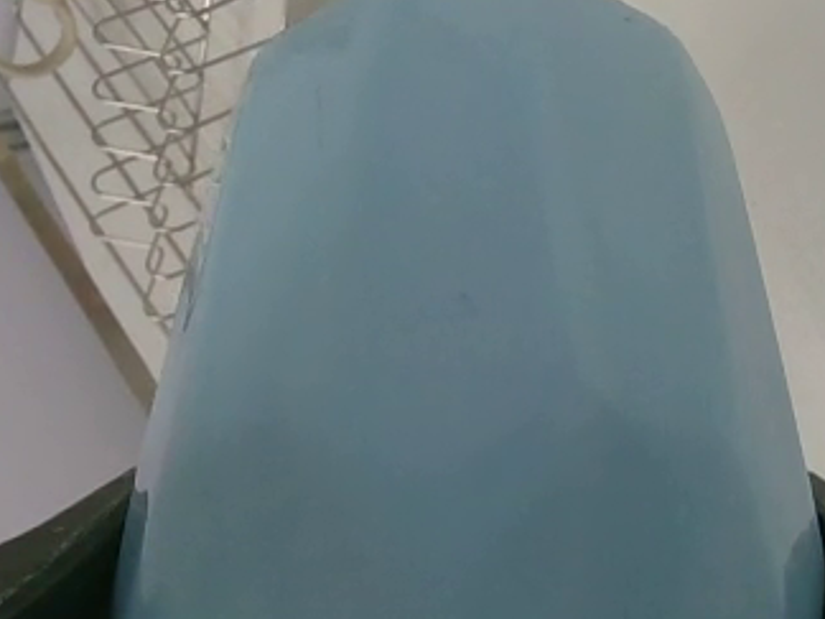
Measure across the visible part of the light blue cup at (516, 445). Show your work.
Physical size ≈ 6.6 cm
Opposite edges: (146, 445), (798, 445)
Size in pixels = 798 - 146 = 652 px
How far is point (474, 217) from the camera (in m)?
0.101
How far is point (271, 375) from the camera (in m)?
0.095
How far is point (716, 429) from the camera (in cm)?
9.5
